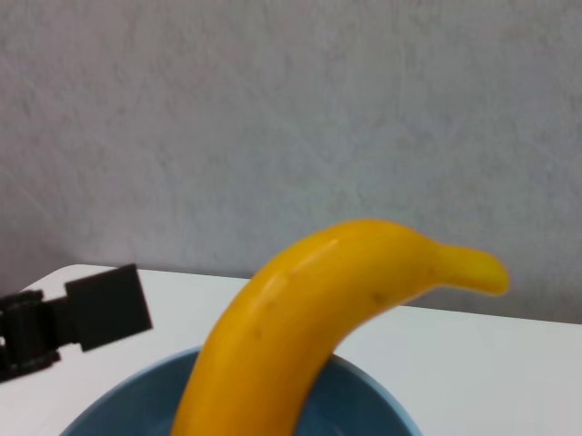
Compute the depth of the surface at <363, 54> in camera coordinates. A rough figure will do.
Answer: 52 cm
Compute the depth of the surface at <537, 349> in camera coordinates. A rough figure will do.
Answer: 47 cm
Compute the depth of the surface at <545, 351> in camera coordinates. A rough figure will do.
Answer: 47 cm
